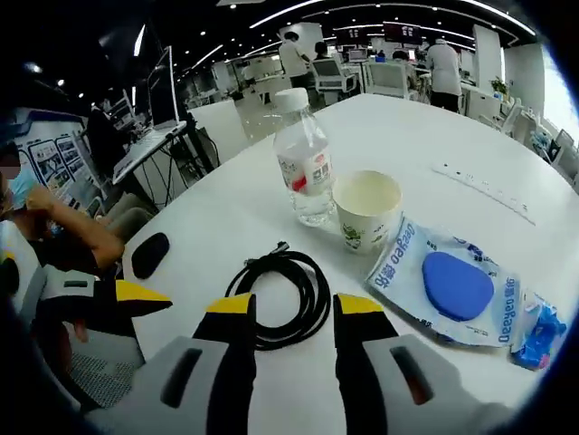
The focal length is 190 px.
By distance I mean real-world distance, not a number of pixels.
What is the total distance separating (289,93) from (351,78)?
9.651 ft

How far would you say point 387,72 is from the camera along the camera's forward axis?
1.452 meters

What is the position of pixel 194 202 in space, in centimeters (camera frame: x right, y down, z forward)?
(-21.0, -2.5, 37.4)

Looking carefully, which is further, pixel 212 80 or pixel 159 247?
pixel 212 80

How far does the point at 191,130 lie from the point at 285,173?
591 millimetres

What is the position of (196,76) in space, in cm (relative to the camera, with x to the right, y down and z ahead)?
(-269.9, -388.0, 385.5)

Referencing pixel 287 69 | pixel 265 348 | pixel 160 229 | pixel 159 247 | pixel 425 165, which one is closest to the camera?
pixel 265 348

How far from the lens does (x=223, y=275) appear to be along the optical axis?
0.233 m

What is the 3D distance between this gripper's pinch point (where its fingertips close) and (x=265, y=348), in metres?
0.084

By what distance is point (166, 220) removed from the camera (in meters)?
0.355

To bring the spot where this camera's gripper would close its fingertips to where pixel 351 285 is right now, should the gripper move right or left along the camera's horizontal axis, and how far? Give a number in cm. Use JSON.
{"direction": "right", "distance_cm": 5.2}

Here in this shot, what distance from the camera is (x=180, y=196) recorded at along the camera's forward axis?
0.416 metres

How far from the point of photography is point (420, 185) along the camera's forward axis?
27.2 centimetres

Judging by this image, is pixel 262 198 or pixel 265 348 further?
pixel 262 198

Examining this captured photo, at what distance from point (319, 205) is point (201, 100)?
19.092 feet

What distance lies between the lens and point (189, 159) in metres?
1.430

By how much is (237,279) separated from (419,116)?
719mm

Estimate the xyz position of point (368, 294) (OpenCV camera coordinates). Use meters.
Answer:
(0.080, 0.085, 0.178)

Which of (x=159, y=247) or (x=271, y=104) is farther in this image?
(x=271, y=104)

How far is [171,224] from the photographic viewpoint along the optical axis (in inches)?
13.39

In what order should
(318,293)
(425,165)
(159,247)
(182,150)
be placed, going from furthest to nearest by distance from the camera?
(182,150), (425,165), (159,247), (318,293)

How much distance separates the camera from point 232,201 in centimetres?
34.4

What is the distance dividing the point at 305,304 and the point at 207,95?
5.910 metres

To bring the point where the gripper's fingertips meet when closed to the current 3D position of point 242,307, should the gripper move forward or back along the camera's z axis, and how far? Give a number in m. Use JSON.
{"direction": "back", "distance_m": 0.041}

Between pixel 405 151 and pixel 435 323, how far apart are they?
35.1 cm

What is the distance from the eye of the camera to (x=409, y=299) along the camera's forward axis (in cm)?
15.3

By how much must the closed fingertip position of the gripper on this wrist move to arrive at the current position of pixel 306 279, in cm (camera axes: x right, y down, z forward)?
(0.3, 1.4, 6.7)
